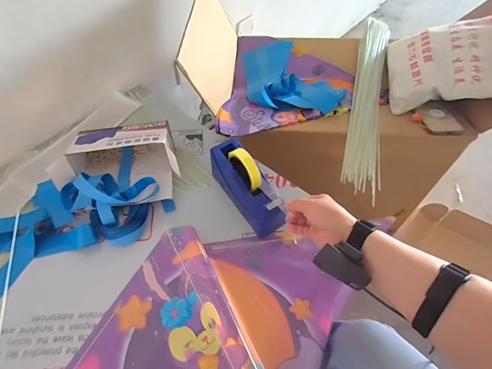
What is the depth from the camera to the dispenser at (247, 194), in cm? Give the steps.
Edge pixels: (216, 145), (279, 228)
Physical size across the view ≈ 21.5 cm
Size in pixels = √((279 - 216)² + (228 - 145)²) = 104 px
Focal length ≈ 310 px
Depth = focal length × physical size / size in pixels = 310 × 21.5 / 104 = 64.1 cm
